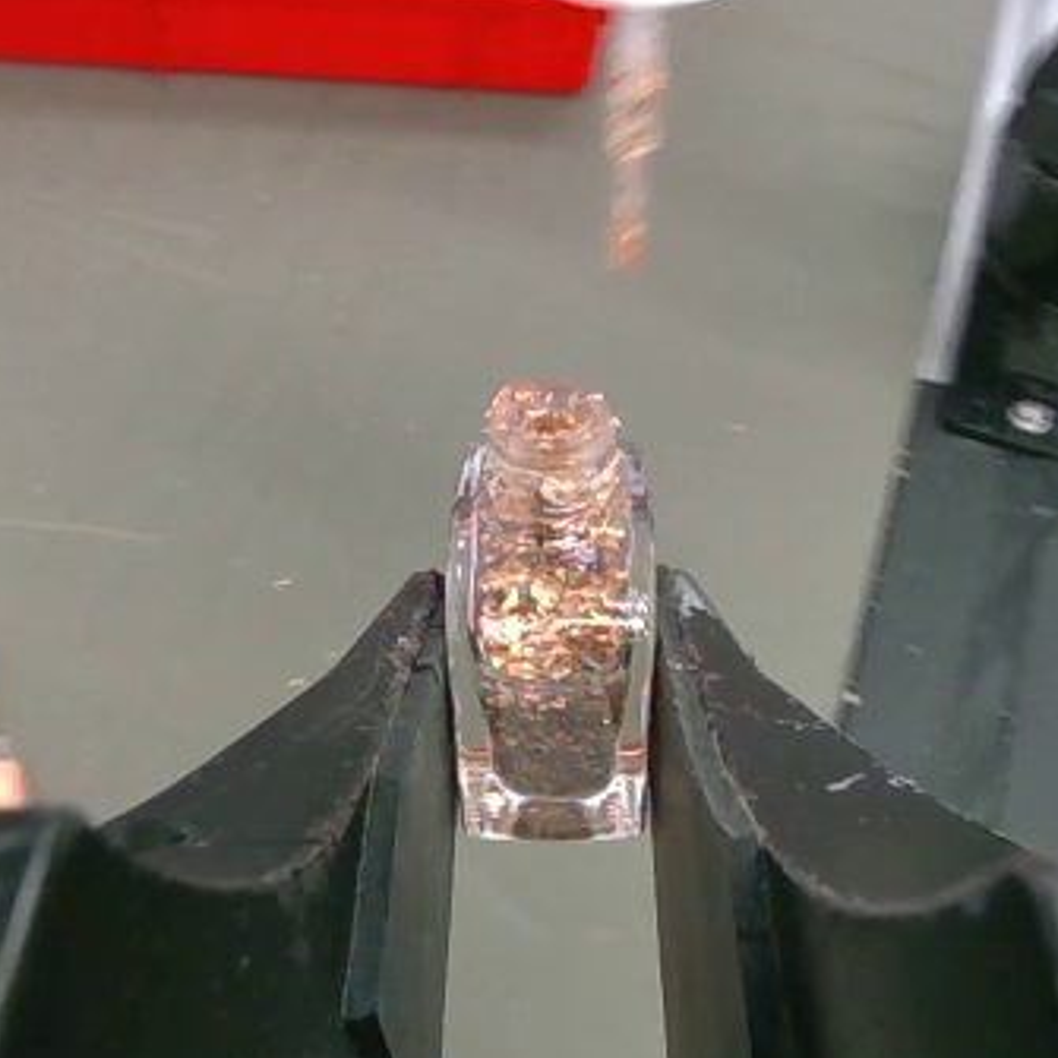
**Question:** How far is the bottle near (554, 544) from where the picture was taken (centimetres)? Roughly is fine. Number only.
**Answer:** 12

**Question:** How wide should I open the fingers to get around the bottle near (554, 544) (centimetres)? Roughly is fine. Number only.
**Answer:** 2

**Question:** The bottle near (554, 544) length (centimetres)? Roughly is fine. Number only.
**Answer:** 5

